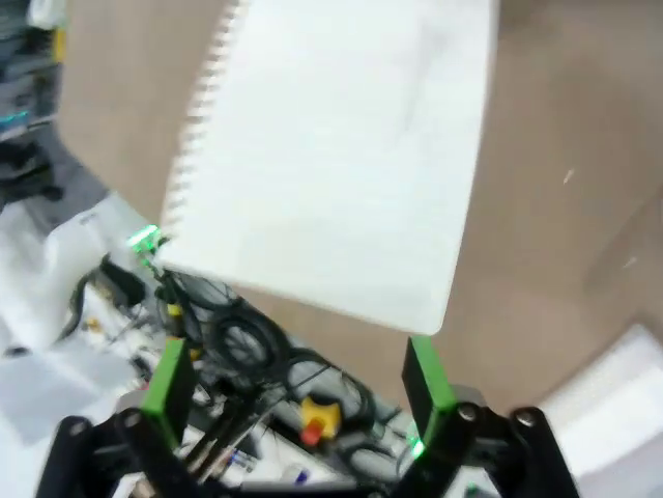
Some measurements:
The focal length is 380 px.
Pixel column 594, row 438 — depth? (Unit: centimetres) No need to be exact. ~38 centimetres
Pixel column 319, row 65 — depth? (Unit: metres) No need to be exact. ~0.16 metres
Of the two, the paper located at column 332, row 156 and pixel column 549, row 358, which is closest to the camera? the paper located at column 332, row 156
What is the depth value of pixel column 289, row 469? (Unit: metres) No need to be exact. ~0.90 metres
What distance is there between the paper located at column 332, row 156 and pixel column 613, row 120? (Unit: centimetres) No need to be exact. ~26 centimetres
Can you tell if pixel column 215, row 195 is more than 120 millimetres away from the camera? yep
